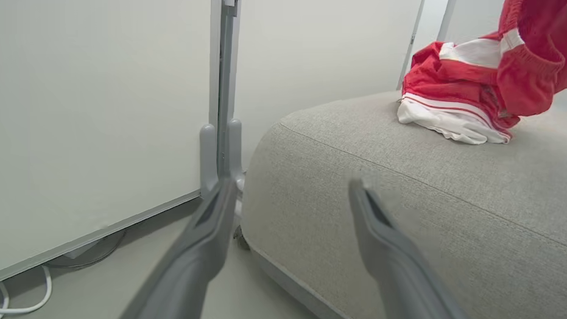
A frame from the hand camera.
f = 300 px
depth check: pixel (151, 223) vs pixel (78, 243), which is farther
pixel (151, 223)

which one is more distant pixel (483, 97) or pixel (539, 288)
pixel (483, 97)

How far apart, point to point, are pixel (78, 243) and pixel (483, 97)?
69.9 centimetres

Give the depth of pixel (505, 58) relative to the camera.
34.0 centimetres

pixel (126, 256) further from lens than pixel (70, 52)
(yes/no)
yes

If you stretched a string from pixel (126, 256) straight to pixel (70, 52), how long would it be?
39.6 centimetres

